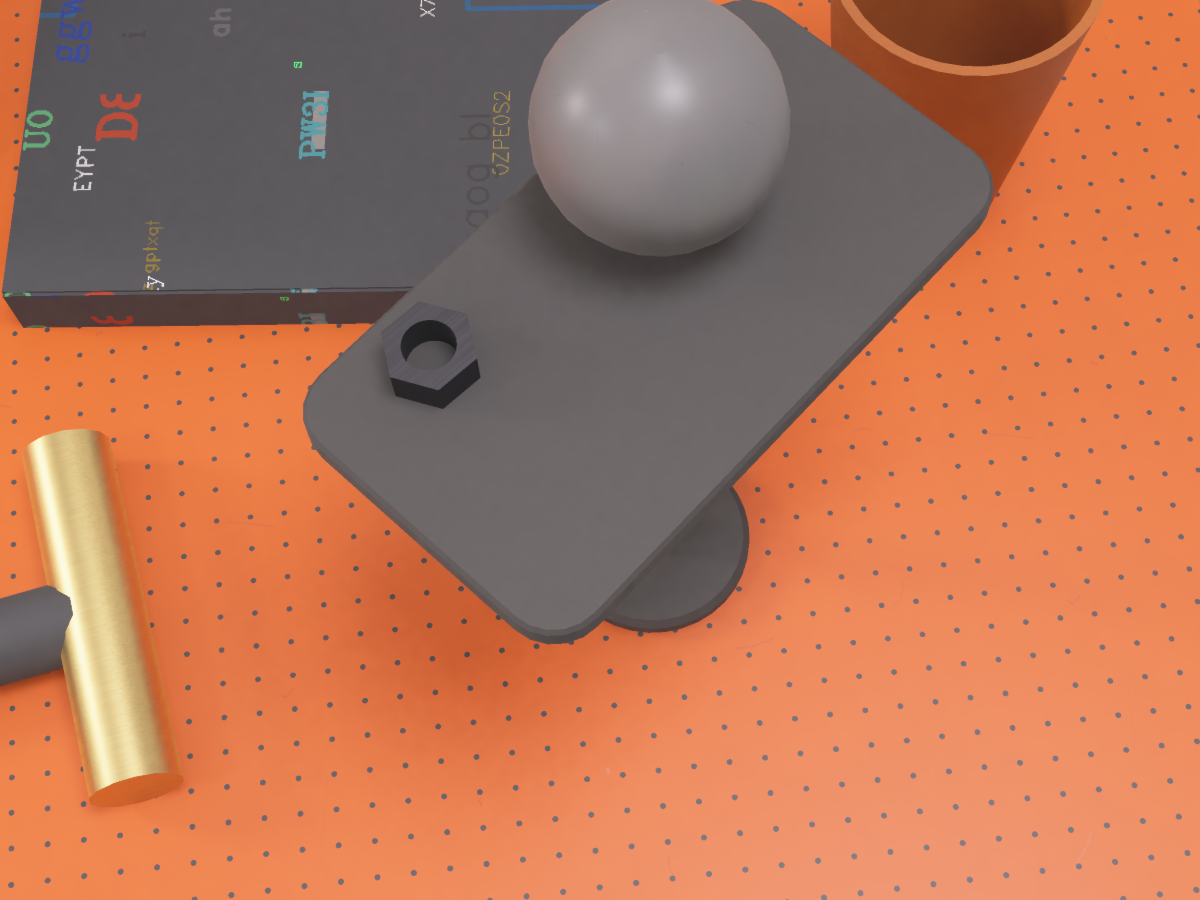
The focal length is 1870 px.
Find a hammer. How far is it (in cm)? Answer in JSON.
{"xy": [92, 621], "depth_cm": 53.7}
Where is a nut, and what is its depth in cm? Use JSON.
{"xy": [419, 332], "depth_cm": 41.3}
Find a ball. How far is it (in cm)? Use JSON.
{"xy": [659, 125], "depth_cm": 37.8}
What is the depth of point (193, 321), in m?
0.601
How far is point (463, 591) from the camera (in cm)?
56.7
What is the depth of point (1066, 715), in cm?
54.8
